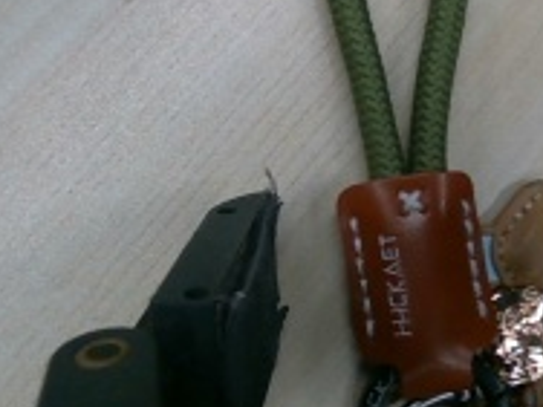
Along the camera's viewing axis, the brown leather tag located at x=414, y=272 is 0.110 m out.
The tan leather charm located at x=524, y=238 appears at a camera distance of 0.118 m.
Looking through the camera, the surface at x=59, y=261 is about 0.118 m away.
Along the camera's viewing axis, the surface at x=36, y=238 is 0.118 m out.
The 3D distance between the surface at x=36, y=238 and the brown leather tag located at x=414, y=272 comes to 0.067 m.
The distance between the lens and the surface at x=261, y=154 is 0.120 m.
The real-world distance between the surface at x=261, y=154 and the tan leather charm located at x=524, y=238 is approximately 0.054 m.
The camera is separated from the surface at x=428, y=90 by 0.116 m.
